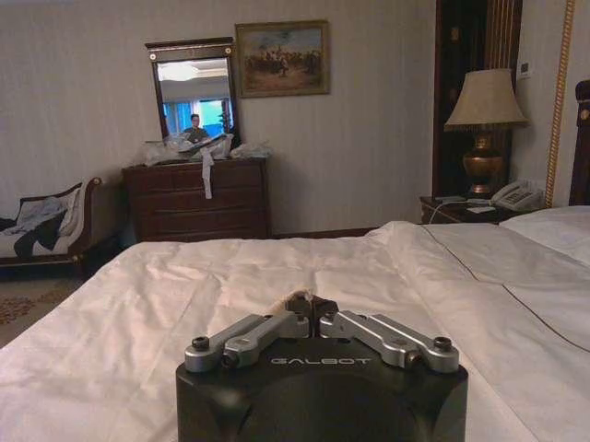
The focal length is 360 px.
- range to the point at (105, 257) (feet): 10.8
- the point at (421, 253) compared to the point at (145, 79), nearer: point at (421, 253)
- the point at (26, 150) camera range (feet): 11.0
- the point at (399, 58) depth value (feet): 10.7
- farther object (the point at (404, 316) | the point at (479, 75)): point at (479, 75)
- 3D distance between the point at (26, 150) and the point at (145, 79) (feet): 4.3
